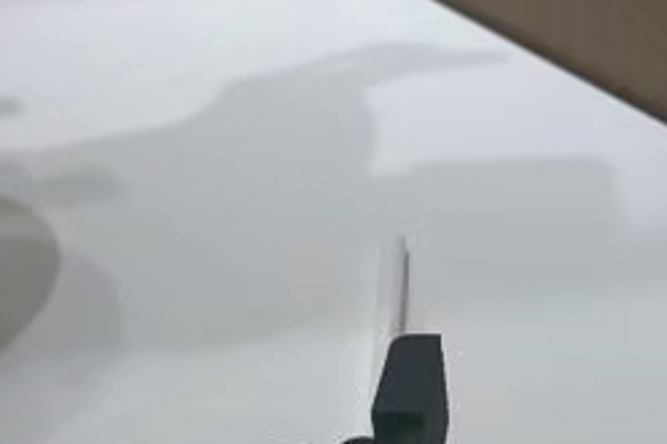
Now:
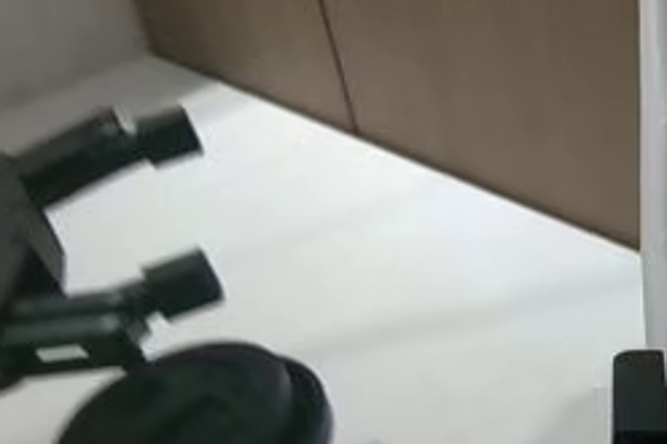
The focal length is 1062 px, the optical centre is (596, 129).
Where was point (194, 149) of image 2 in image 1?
out of view
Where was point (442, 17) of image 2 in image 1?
out of view
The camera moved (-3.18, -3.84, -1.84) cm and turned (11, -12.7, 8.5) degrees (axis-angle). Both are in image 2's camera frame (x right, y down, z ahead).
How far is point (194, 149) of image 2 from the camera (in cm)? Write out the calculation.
Match in image 1: out of view, so can't triangulate
Depth by eye ≈ 38.0 cm
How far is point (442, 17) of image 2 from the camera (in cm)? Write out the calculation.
Match in image 1: out of view, so can't triangulate
Depth by eye ≈ 61.5 cm
